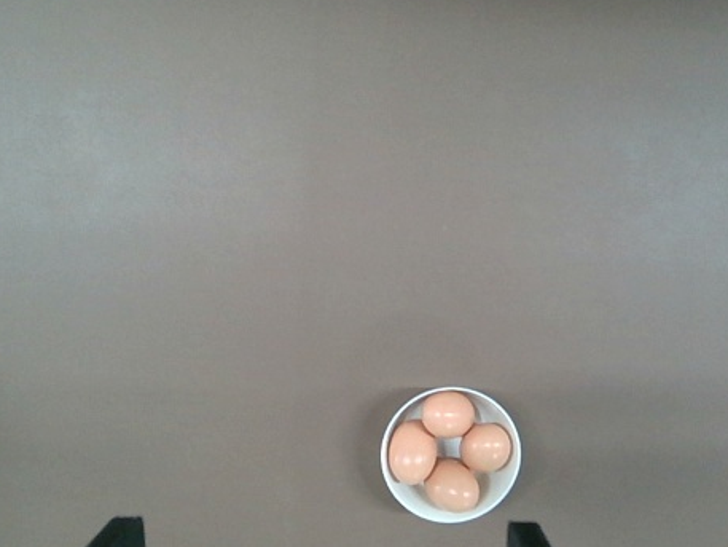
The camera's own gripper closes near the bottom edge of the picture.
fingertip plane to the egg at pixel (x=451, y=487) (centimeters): 33.0
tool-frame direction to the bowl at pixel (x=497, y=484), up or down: down
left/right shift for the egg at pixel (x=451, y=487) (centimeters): right 8.0
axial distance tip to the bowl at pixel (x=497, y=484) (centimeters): 35.2
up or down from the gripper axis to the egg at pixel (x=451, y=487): down
